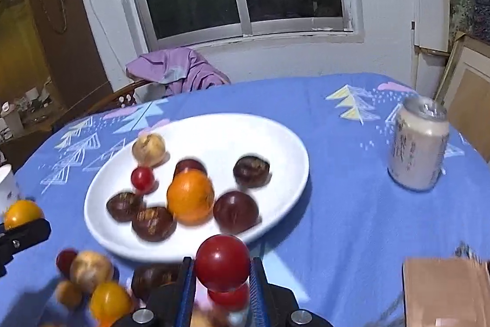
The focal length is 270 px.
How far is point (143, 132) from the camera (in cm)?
47.7
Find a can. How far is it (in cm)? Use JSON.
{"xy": [420, 120], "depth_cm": 20.3}
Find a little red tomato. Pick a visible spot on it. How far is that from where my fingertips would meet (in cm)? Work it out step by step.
Where the fingertips would meet: at (225, 272), depth: about 12.9 cm
Little red tomato: at (222, 261), depth: about 11.5 cm
Ahead = object depth - fingertip depth = 11.5 - 12.9 = -1.4 cm
Right of the fingertips: about -0.1 cm
Down from the fingertips: about -0.9 cm
Total distance = sqrt(ahead^2 + right^2 + down^2) = sqrt((-1.4)^2 + (-0.1)^2 + (-0.9)^2) = 1.7 cm
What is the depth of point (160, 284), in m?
0.191
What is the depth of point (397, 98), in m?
0.394
